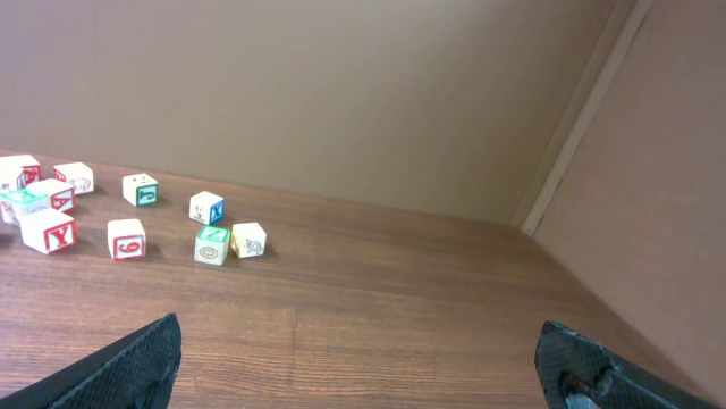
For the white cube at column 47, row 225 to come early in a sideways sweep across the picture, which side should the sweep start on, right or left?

left

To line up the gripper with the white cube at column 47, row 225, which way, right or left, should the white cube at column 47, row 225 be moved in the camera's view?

right

